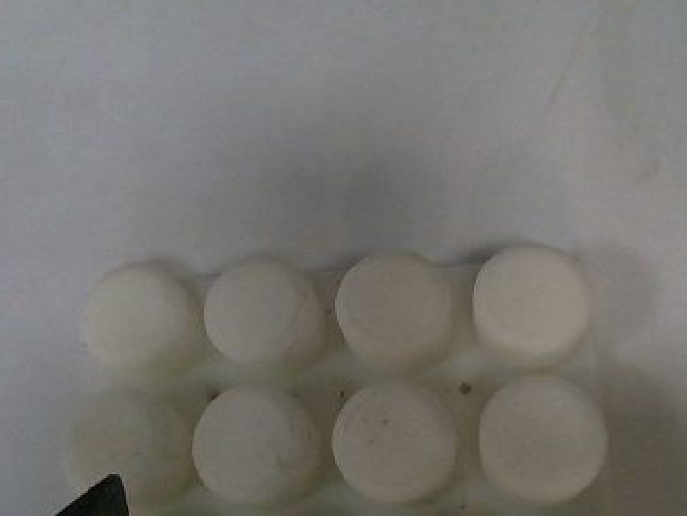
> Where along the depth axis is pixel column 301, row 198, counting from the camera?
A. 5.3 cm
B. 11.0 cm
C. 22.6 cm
C
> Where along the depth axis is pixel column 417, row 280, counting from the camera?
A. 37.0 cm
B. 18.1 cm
B
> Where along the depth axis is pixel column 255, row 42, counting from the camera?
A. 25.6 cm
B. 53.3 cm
A
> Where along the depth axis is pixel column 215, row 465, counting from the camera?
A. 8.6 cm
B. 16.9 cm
B
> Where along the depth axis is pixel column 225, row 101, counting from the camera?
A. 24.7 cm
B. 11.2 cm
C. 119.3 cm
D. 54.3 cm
A
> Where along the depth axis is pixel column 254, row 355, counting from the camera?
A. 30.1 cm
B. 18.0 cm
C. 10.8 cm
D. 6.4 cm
B
